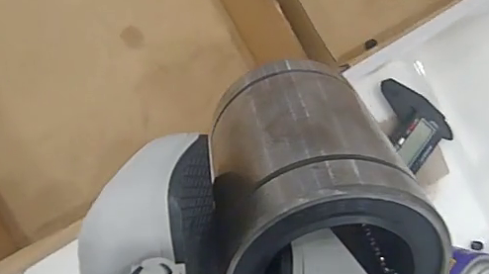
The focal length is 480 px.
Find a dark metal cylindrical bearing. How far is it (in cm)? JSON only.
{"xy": [303, 159], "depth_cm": 11.5}
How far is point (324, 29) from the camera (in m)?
0.357
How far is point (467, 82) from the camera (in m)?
0.360
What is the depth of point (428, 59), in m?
0.377
